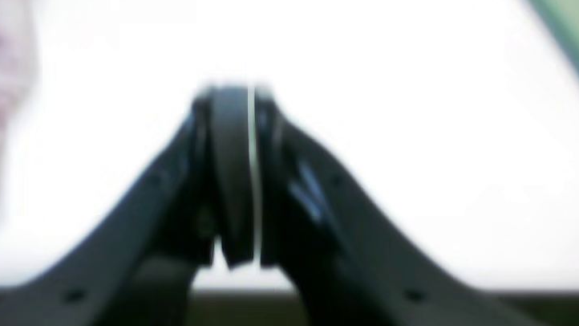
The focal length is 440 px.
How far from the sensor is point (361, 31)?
307mm

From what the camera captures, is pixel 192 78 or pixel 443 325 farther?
pixel 192 78

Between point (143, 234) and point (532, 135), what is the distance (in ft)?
0.848

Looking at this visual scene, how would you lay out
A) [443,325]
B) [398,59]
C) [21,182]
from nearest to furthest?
[443,325]
[21,182]
[398,59]

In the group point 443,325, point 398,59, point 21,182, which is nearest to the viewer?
point 443,325

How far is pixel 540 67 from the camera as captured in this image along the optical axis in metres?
0.303

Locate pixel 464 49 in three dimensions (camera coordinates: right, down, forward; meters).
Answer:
(0.117, -0.077, 0.306)

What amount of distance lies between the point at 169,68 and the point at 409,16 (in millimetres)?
177

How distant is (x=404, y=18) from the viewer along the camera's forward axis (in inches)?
12.56

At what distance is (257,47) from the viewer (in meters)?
0.283

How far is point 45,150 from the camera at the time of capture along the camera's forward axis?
8.53 inches

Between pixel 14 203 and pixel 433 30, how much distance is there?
28.2cm

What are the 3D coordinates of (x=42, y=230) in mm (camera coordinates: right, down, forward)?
(-114, 31, 195)

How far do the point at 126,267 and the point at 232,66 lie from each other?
0.221 meters

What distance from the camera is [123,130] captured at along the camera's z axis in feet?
0.758

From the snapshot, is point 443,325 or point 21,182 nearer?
point 443,325

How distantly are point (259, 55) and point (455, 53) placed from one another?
13.2 centimetres

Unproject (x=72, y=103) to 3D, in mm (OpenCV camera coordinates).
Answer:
(-122, -34, 236)

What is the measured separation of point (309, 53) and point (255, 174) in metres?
0.208

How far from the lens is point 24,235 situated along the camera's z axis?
0.192 m

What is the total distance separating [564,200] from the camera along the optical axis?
0.245m

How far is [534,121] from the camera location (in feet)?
0.899

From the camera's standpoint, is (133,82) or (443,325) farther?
(133,82)
